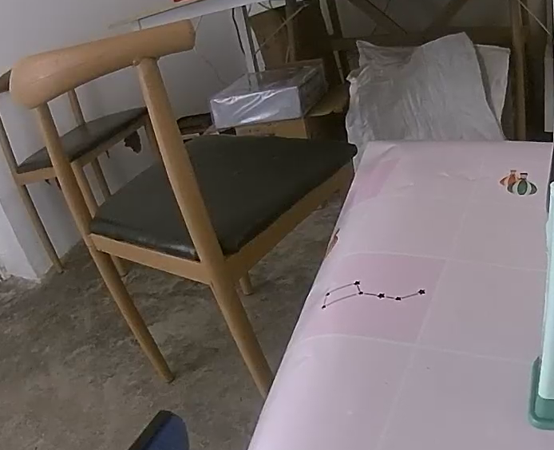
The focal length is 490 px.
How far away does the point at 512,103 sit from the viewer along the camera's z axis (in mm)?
1491

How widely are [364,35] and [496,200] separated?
176.9 cm

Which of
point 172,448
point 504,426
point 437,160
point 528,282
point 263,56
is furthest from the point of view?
point 263,56

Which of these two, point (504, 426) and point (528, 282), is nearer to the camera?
point (504, 426)

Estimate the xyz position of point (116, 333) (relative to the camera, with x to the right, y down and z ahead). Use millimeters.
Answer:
(-437, 275, 1244)

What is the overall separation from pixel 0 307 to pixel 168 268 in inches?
48.90

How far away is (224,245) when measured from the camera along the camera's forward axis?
2.105ft

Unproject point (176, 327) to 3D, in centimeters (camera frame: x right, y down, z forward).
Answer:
(-25.9, 24.8, 119.6)

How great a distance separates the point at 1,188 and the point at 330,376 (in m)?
1.56

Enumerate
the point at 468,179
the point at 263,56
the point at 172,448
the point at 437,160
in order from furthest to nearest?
the point at 263,56
the point at 437,160
the point at 468,179
the point at 172,448

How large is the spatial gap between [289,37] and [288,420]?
180.2 cm

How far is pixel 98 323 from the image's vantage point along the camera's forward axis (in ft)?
4.29

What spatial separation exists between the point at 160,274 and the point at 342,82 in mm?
848

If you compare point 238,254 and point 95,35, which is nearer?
point 238,254

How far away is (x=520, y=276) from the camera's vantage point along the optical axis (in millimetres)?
332

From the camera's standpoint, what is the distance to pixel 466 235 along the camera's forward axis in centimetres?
39.6

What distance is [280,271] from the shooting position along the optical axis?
51.33 inches

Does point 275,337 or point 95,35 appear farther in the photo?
point 95,35

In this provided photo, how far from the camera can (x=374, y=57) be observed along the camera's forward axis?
153.6 centimetres

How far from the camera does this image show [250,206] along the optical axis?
0.69m

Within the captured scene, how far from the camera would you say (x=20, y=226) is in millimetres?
1562

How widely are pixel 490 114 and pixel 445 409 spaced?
4.664 feet

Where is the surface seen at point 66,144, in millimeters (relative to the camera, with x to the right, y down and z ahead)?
(-693, -269, 1485)
